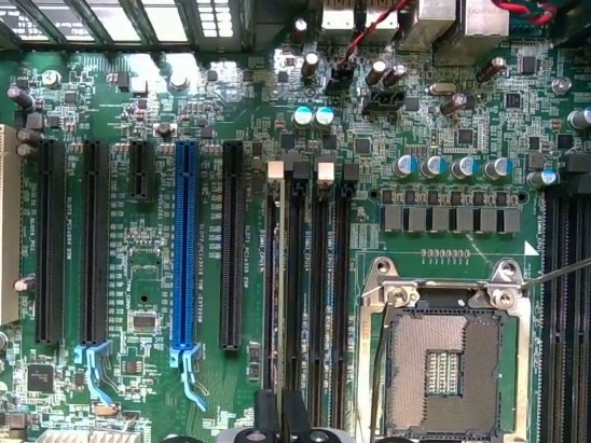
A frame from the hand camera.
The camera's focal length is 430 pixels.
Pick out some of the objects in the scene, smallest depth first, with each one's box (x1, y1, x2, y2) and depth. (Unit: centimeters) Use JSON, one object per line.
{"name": "cylindrical capacitor", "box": [476, 56, 507, 83], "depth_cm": 17.5}
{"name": "cylindrical capacitor", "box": [383, 65, 408, 87], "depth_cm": 17.9}
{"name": "cylindrical capacitor", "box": [439, 93, 468, 115], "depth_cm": 18.0}
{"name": "cylindrical capacitor", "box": [483, 157, 511, 180], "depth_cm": 18.2}
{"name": "cylindrical capacitor", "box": [6, 86, 35, 110], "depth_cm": 18.2}
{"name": "cylindrical capacitor", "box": [365, 60, 387, 86], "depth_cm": 18.2}
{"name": "cylindrical capacitor", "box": [292, 106, 314, 129], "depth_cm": 18.2}
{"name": "cylindrical capacitor", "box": [451, 156, 476, 179], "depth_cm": 18.3}
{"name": "cylindrical capacitor", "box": [301, 52, 319, 79], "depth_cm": 18.3}
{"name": "cylindrical capacitor", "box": [567, 107, 591, 130], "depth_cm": 18.4}
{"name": "black RAM slot", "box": [35, 140, 66, 345], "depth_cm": 18.6}
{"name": "black expansion slot", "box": [219, 141, 246, 351], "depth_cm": 18.8}
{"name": "black RAM slot", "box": [80, 140, 109, 345], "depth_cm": 18.8}

